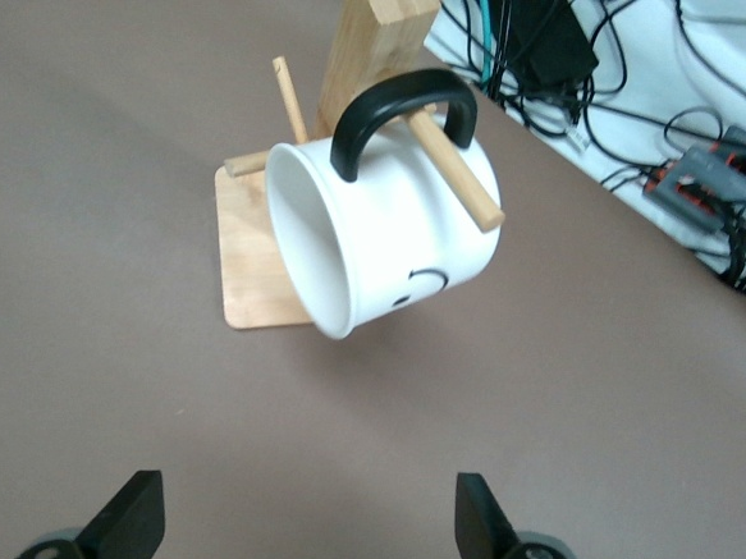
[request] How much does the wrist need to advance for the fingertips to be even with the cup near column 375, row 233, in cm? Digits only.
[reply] 5.2
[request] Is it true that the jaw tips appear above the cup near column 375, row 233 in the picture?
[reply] no
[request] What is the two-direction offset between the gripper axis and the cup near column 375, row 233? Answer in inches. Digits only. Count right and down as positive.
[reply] [1.0, -3.6]
